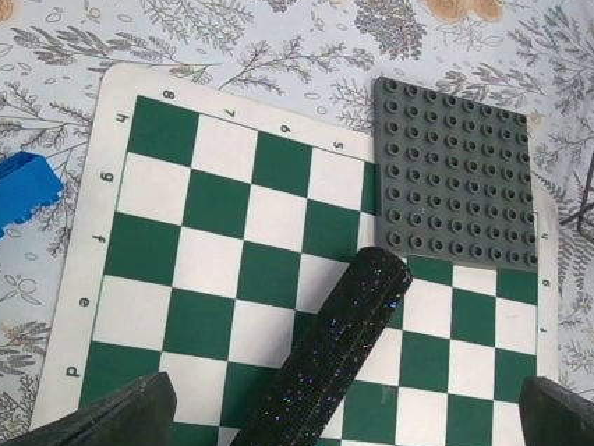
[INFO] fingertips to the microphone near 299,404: 6.8 inches
